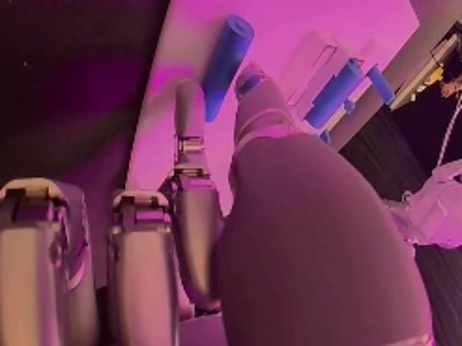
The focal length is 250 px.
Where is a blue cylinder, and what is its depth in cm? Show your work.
Location: (333, 96)
Edge pixels: (309, 122), (358, 68)
Apparent span = √((358 − 309)² + (122 − 68)²) = 73 px
Actual span ≈ 5.8 cm
Distance from the camera = focal length × actual span / apparent span = 250 × 5.8 / 73 = 19.9 cm
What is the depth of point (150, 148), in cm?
14.9
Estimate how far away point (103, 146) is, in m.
0.125
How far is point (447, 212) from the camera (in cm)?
29.8
